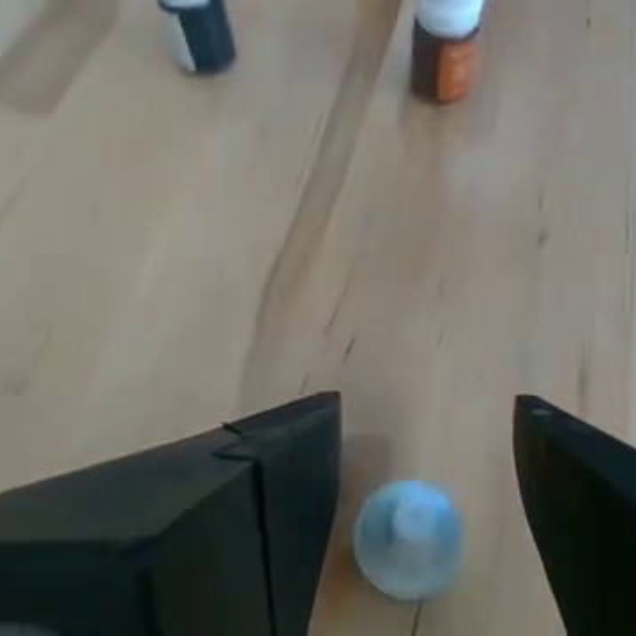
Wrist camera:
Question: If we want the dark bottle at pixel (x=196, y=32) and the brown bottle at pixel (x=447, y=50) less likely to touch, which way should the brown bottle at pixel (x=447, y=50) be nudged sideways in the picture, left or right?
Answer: Right.

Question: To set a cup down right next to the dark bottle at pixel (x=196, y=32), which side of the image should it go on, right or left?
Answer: Left.

